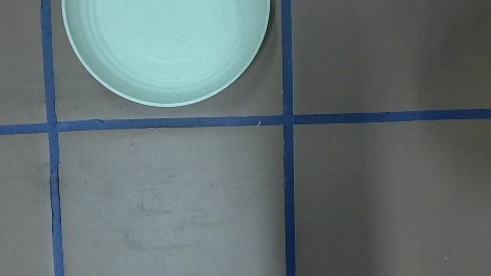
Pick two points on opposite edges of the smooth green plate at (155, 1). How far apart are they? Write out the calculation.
True size ≈ 19.9 cm
Opposite edges: (62, 1), (269, 1)
Size in the image = 269 - 62 = 207 px
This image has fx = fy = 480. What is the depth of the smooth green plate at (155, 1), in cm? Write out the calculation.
Distance from the camera = focal length · true size / size in the image = 480 · 19.9 / 207 = 46.1 cm
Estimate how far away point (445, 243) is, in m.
0.50
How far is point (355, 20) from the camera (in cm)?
48.2
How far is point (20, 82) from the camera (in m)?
0.49
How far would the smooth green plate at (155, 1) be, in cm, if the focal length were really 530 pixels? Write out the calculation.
Distance from the camera = focal length · true size / size in the image = 530 · 19.9 / 207 = 51.0 cm
